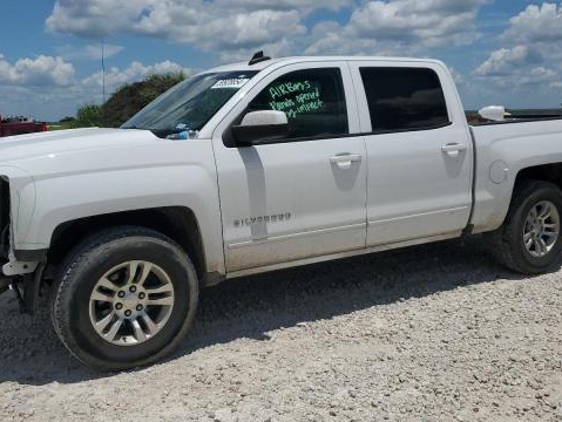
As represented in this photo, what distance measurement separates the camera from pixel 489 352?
4.20m

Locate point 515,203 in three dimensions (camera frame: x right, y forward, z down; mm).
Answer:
(2162, 5822, -70)

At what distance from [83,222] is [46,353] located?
103cm

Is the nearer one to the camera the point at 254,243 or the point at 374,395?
the point at 374,395

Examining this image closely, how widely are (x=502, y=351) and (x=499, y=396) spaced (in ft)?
2.20

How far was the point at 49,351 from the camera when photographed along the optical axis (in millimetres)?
4402

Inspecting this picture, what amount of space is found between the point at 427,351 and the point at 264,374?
1.14m

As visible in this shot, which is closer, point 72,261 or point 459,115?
point 72,261

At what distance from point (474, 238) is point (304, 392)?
3.04m

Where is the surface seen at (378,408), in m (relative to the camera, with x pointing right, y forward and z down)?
(0.54, 3.48, 1.10)

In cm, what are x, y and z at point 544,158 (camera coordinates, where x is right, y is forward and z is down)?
(244, 585, -48)

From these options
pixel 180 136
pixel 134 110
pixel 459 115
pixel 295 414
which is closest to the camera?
pixel 295 414

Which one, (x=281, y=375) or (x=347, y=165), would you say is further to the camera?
(x=347, y=165)

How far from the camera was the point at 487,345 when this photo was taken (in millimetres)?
4322

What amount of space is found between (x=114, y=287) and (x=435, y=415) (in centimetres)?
205

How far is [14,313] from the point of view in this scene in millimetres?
5121

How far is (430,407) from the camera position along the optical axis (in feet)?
11.5

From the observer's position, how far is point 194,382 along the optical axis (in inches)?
152

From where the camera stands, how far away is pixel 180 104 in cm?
486

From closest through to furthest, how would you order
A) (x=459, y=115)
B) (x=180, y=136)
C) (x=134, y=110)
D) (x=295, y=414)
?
(x=295, y=414) → (x=180, y=136) → (x=459, y=115) → (x=134, y=110)

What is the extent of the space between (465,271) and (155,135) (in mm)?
3383

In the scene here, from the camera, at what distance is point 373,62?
5.15 metres

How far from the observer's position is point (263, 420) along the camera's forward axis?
11.2 feet
